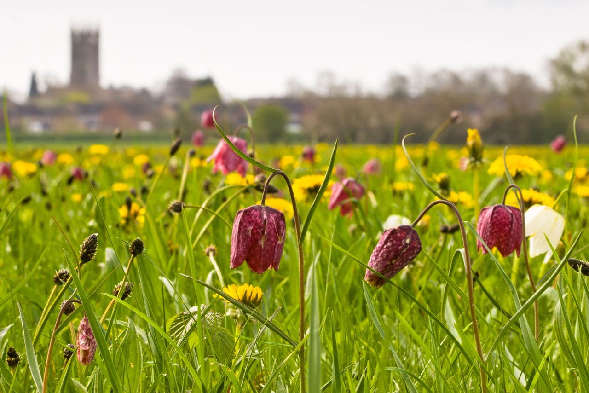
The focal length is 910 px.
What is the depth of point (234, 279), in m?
0.822
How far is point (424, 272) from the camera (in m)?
0.824
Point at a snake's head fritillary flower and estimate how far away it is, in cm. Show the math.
Position in the image: (258, 238)
Endpoints: (251, 270), (264, 205)
Apparent size = √((264 − 251)² + (270 − 205)²) = 66 px
True size ≈ 3.8 cm
Depth = focal length × true size / apparent size = 910 × 3.8 / 66 = 52.4 cm
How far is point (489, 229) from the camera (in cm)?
57.9
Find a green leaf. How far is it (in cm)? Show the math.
Position in the image: (320, 193)
Endpoints: (301, 240), (336, 139)
Apparent size = √((336 − 301)² + (240 − 139)²) = 107 px
True size ≈ 5.5 cm
Depth = focal length × true size / apparent size = 910 × 5.5 / 107 = 46.8 cm
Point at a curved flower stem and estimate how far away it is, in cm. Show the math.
Position in the image: (525, 251)
Endpoints: (513, 184), (536, 338)
Apparent size = √((536 − 513)² + (338 − 184)²) = 156 px
True size ≈ 10.1 cm
Depth = focal length × true size / apparent size = 910 × 10.1 / 156 = 58.9 cm
